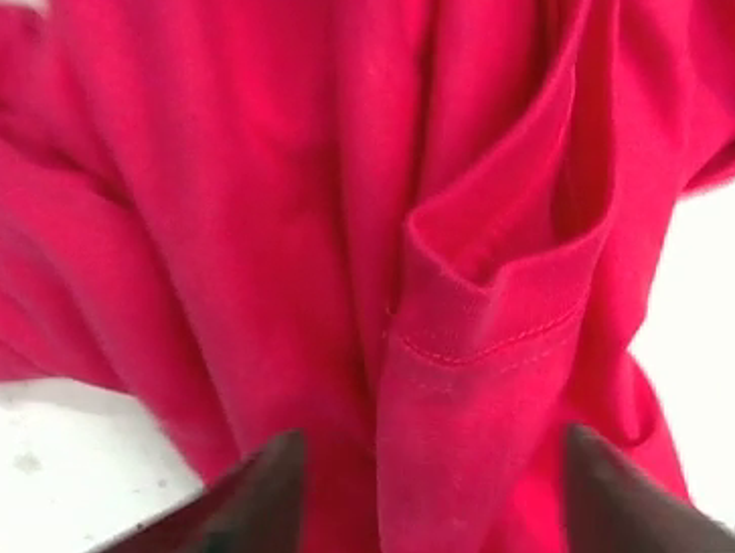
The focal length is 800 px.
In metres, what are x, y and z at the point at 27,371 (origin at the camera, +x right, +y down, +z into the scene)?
(-0.093, 0.027, 0.225)

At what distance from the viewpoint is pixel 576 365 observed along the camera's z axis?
185 millimetres

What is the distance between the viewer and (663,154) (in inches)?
7.49

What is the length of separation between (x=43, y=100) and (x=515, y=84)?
0.351 ft

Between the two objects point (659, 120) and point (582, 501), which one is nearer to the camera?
point (582, 501)

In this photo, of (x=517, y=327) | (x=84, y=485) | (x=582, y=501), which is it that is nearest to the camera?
(x=582, y=501)

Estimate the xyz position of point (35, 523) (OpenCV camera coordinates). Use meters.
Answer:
(-0.100, 0.075, 0.242)

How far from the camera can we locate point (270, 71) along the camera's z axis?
0.185m

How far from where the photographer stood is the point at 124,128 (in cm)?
17.8

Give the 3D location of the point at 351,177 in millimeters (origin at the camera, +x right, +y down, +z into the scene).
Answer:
(-3, -22, 181)

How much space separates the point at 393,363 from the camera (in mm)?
163

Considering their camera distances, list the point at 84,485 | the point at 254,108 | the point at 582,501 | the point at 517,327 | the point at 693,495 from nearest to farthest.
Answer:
1. the point at 582,501
2. the point at 517,327
3. the point at 254,108
4. the point at 693,495
5. the point at 84,485

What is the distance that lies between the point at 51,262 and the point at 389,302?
3.13 inches

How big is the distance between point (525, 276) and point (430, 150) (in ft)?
0.120

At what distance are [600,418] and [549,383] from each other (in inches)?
0.89

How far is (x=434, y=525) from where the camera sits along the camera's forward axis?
0.553ft

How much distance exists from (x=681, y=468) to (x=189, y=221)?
138mm

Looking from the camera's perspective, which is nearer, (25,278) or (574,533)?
(574,533)

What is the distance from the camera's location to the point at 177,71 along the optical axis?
0.174 m

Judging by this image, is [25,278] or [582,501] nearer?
[582,501]

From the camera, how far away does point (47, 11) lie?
187 mm

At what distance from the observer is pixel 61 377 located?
0.239 m

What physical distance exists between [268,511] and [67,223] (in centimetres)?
10.1
